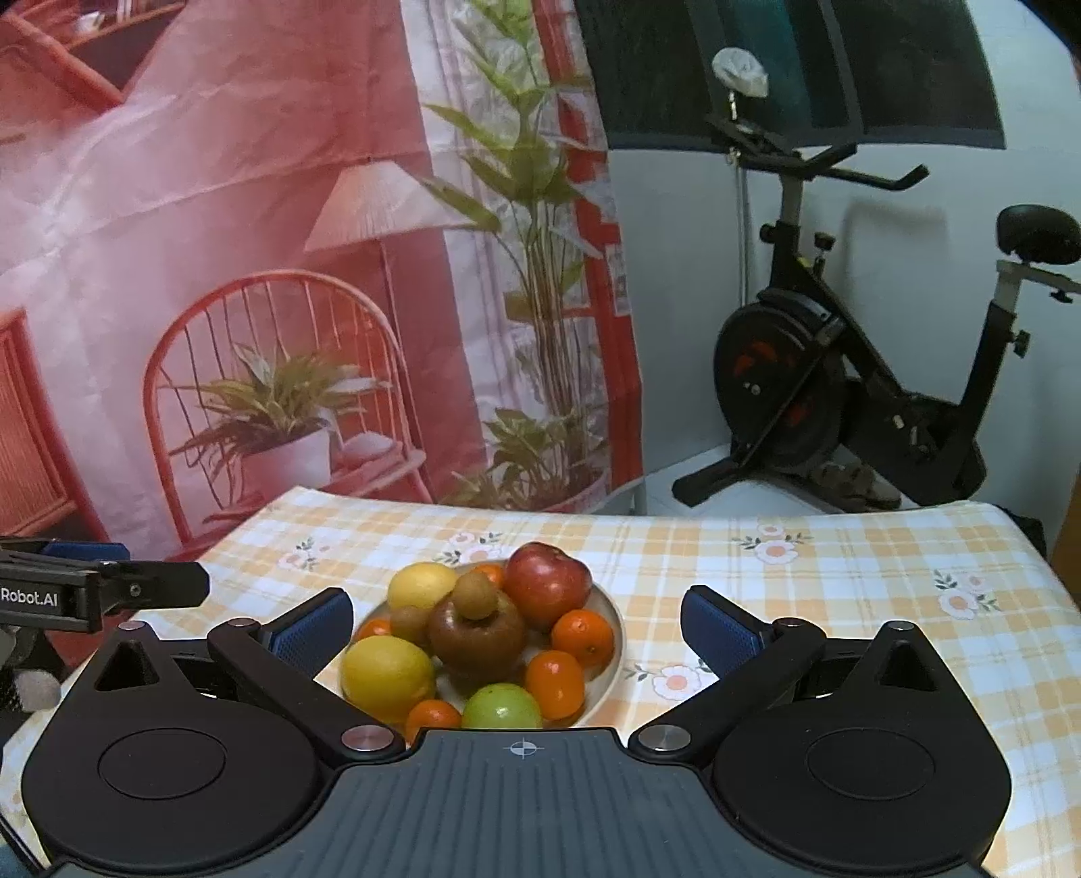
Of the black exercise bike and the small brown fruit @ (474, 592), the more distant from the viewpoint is the black exercise bike.
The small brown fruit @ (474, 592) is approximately 2.6 centimetres in width.
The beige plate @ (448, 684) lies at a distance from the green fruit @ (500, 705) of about 8.1 centimetres.
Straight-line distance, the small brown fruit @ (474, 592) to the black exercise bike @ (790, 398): 115.1 centimetres.
